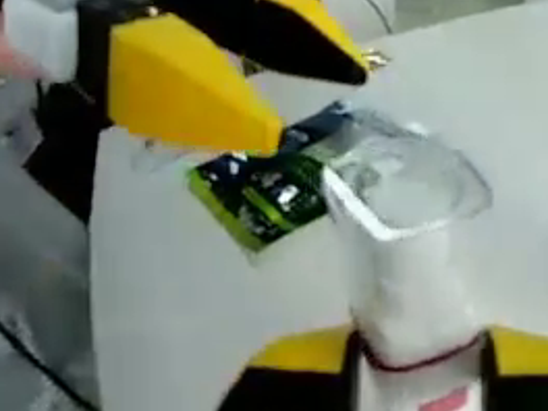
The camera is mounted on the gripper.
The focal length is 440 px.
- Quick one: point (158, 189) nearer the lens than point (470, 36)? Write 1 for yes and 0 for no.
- 1
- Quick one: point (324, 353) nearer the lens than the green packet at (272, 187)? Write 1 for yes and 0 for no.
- 1
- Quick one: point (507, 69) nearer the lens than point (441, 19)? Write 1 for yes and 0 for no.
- 1
